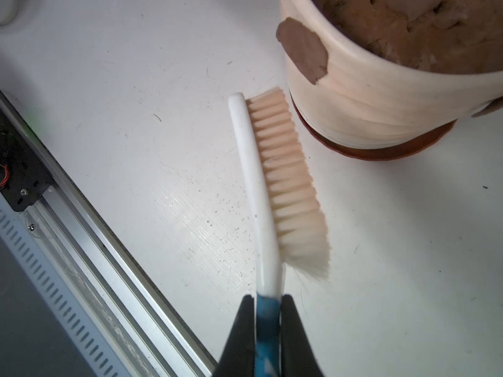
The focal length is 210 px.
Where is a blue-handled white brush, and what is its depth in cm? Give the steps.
Pixel: (289, 221)
Opposite edges: (255, 234), (326, 227)
Size in pixels = sqrt((326 - 255)^2 + (234 - 227)^2) = 71 px
Physical size ≈ 2.8 cm
Depth = focal length * physical size / size in pixels = 210 * 2.8 / 71 = 8.3 cm
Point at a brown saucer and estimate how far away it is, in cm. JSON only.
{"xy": [413, 150], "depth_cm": 24.3}
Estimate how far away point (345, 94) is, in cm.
14.4
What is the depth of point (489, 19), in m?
0.16
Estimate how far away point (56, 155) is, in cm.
33.2
